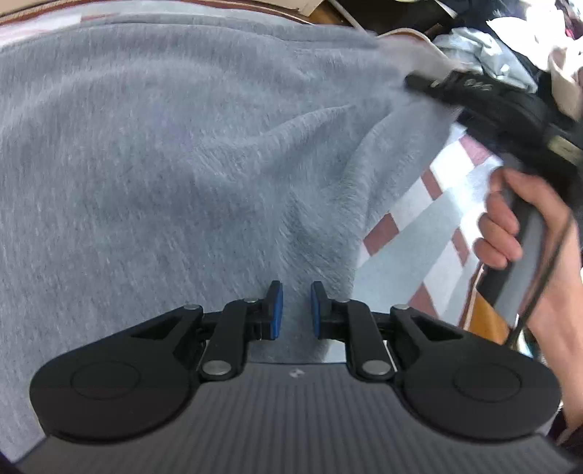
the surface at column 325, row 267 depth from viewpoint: 0.16 metres
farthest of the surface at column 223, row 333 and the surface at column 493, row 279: The surface at column 493, row 279
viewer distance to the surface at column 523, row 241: 0.15 metres
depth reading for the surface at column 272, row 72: 0.20 metres
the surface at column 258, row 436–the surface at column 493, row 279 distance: 0.19 metres
